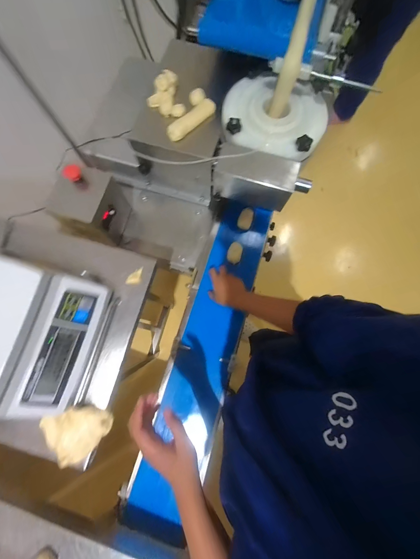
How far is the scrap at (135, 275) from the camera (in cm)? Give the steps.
Endpoints: (125, 282), (142, 270)
Real size ~ 4.5 cm
Apparent size = sqrt((142 - 125)**2 + (282 - 270)**2) = 21 px
Focal length ~ 230 px
Depth = focal length * real size / apparent size = 230 * 4.5 / 21 = 49.3 cm
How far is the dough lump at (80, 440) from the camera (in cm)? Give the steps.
Endpoints: (46, 444), (113, 418)
Real size ~ 13.5 cm
Apparent size = sqrt((113 - 46)**2 + (444 - 418)**2) = 72 px
Depth = focal length * real size / apparent size = 230 * 13.5 / 72 = 43.1 cm
